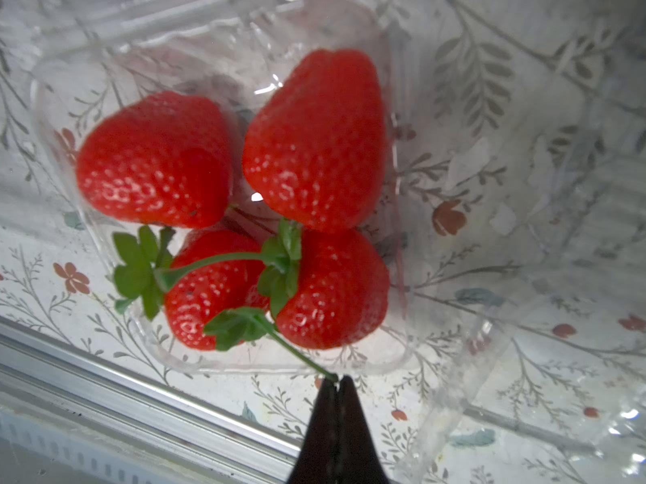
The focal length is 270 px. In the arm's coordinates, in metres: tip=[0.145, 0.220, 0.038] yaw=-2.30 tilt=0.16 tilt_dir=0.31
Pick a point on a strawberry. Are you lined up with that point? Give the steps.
Strawberry: at (155, 157)
Going straight down, the gripper lands at: (353, 328)
Offset right in the image ≈ -0.053 m
Offset up in the image ≈ 0.074 m
Image right, in the arm's axes = (cos(yaw), sin(yaw)) = (cos(-2.30), sin(-2.30)) = (-0.666, -0.746)
Image up, in the arm's axes = (-sin(yaw), cos(yaw)) = (0.746, -0.666)
Move = offset right · image right + offset up · image up = -0.053 · (-0.666, -0.746) + 0.074 · (0.746, -0.666) = (0.091, -0.010) m
Target = tip + move = (0.145, 0.220) + (0.091, -0.010) = (0.236, 0.210) m
Length of the move = √(0.091² + (-0.010)²) = 0.092 m
Lined up (within 0.02 m)? 0.092 ≥ 0.02, so no
